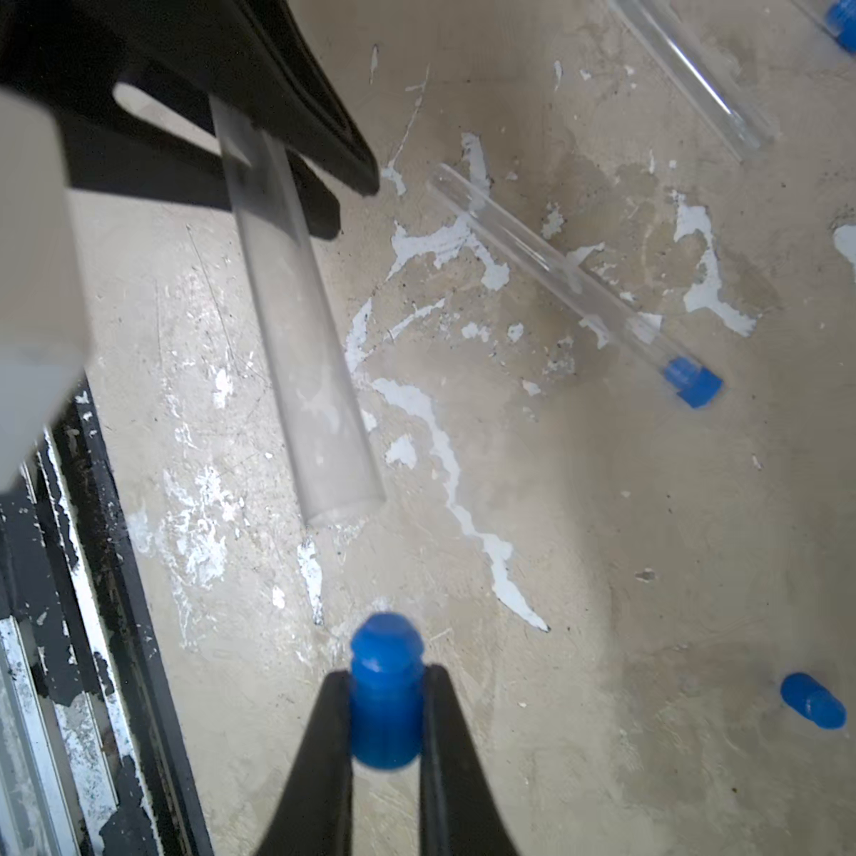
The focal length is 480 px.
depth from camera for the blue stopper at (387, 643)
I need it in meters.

0.087 m

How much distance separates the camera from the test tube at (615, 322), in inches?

9.0 in

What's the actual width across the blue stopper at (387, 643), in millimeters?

13 mm

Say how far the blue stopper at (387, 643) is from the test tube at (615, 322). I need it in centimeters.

19.9 cm

